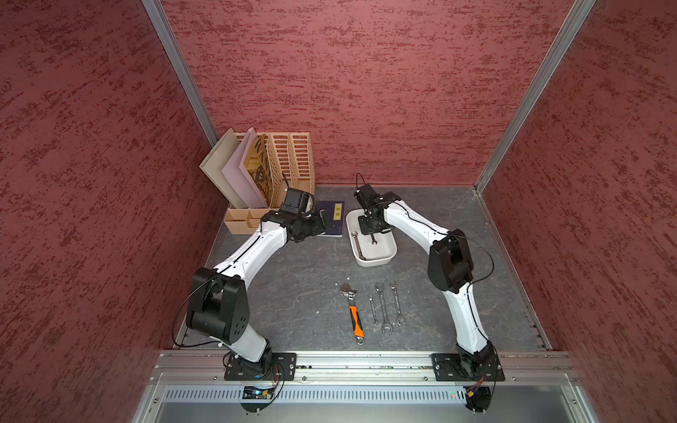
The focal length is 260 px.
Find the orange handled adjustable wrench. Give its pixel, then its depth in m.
(347, 291), 0.894 m
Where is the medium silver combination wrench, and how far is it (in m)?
(401, 319), 0.844 m
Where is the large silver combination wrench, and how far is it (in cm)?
(387, 328), 82.4 cm
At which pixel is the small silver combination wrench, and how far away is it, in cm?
(376, 321), 84.1 cm
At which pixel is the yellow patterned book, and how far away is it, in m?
(258, 165), 1.018 m
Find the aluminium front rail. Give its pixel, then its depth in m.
(527, 367), 0.774 m
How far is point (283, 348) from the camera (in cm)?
78.9
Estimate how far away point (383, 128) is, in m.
1.02
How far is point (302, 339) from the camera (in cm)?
80.7
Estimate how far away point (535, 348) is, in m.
0.80
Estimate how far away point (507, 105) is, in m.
0.96
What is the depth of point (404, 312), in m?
0.86
